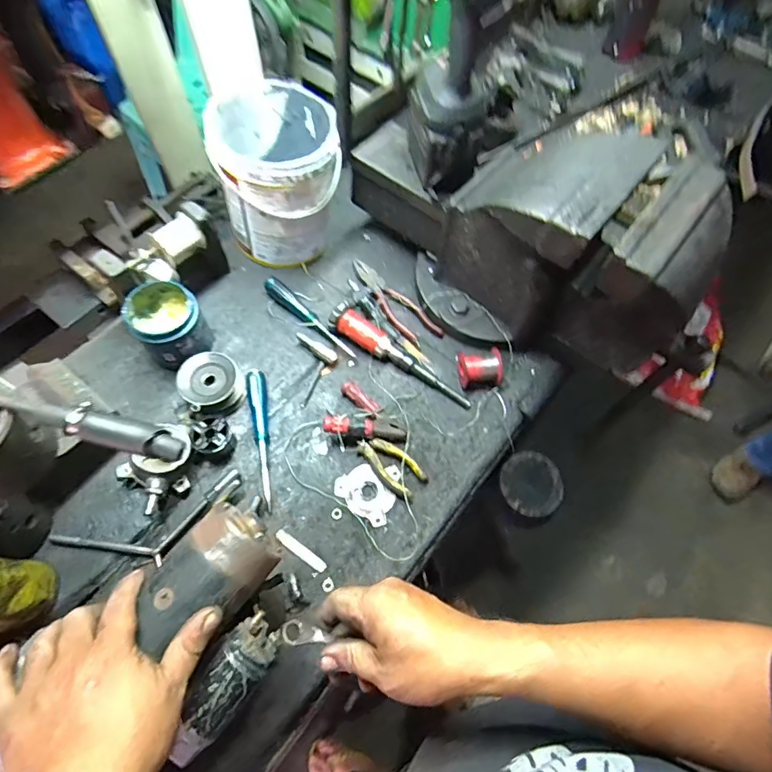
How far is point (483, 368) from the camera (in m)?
0.656
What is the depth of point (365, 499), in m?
0.625
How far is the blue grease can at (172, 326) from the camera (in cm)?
65.6
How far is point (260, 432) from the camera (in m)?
0.620
